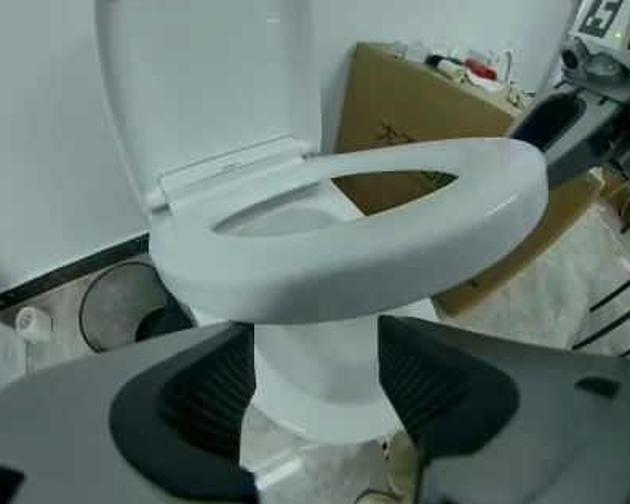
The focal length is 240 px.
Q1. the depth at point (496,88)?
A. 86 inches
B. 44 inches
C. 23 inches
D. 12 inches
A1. C.

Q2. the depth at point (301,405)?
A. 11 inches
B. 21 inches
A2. A.

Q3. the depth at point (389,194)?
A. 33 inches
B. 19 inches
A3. A.

